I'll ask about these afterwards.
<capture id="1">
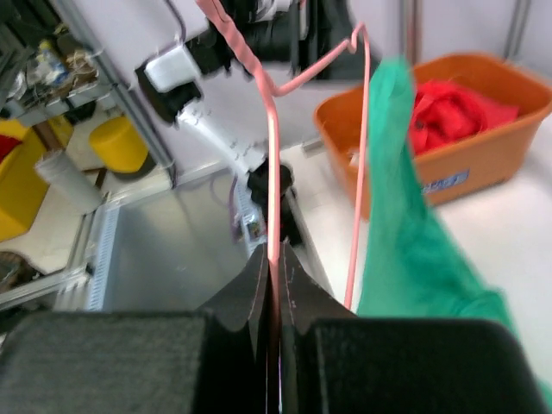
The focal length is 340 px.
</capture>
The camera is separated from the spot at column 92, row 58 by seventy-one centimetres.
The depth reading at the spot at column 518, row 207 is sixty-two centimetres.
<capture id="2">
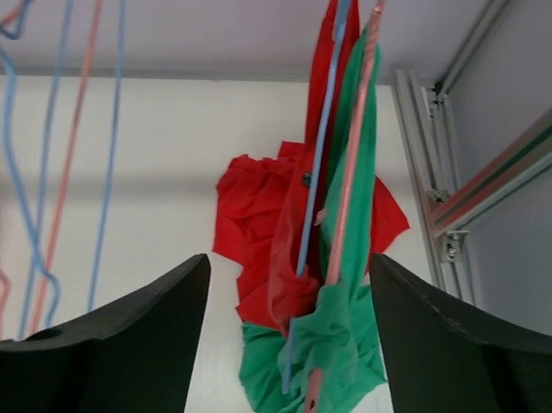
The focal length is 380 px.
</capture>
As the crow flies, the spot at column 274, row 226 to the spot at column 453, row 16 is forty-five centimetres.
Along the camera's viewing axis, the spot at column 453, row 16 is sixty-two centimetres out.
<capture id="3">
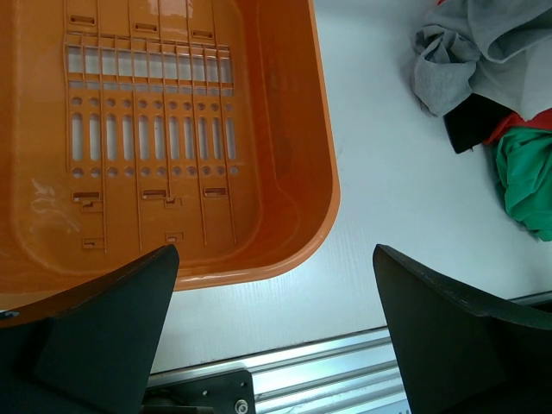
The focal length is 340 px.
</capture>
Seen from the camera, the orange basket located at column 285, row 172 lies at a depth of thirty-three centimetres.
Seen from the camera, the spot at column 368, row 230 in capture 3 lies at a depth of forty-six centimetres.
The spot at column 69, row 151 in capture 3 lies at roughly thirty-three centimetres from the camera.
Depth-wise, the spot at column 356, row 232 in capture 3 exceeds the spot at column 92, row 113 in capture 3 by ten centimetres.
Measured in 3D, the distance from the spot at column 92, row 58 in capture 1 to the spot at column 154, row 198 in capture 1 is thirty-seven centimetres.
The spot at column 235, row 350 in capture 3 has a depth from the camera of thirty-seven centimetres.
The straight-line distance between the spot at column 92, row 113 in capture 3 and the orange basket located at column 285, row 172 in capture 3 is twenty-one centimetres.
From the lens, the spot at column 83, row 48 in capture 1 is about seventy centimetres away.
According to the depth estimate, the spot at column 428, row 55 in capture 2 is seventy centimetres from the camera.
